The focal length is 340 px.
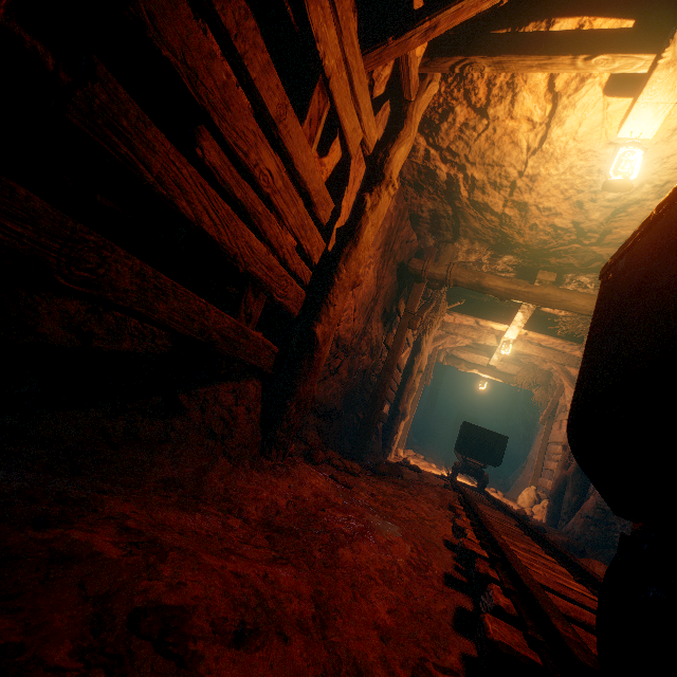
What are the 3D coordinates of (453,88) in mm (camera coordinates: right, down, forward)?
(1278, -2786, 3770)

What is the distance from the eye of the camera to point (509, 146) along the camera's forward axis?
13.8ft

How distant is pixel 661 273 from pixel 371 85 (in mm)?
3311

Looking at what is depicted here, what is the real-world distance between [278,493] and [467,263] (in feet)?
21.0

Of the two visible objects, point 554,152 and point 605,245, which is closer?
point 554,152

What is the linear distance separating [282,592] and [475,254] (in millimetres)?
6815

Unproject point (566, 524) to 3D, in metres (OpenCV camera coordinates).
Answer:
(4.75, 3.86, 7.05)

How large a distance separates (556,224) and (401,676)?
558cm

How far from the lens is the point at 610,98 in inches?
131

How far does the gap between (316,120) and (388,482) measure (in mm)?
4145

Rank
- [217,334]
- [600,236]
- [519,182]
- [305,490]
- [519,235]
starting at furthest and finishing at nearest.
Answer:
[519,235]
[600,236]
[519,182]
[305,490]
[217,334]

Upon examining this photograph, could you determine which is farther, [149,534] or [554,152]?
[554,152]

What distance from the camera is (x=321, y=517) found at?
2.33 metres

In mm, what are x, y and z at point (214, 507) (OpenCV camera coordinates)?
(-704, 956, 1917)

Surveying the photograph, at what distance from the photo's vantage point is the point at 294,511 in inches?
93.6

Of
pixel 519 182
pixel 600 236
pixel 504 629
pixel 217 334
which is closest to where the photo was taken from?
pixel 504 629

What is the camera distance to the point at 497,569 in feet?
6.02

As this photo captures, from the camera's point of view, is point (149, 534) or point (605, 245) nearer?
point (149, 534)

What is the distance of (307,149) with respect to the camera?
93.6 inches

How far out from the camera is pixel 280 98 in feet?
6.57

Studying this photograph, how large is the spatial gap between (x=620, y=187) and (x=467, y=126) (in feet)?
6.35

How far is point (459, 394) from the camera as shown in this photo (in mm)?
22750

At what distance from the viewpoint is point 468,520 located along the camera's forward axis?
323 centimetres
